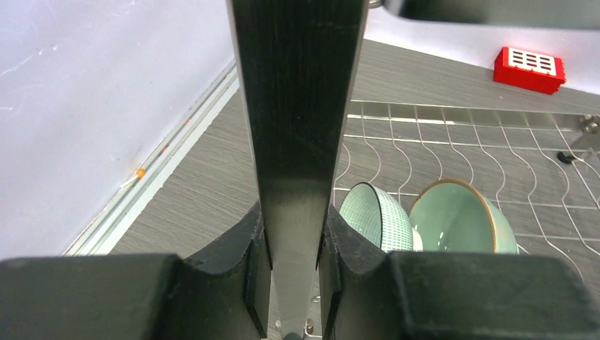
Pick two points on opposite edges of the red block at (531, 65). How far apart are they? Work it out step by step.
Real size ≈ 6.5 cm
Edge pixels: (526, 88), (534, 53)
Apparent size = √((534 - 526)² + (88 - 53)²) = 36 px
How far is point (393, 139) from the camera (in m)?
0.461
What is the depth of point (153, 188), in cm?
41.3
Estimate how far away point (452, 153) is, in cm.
44.7
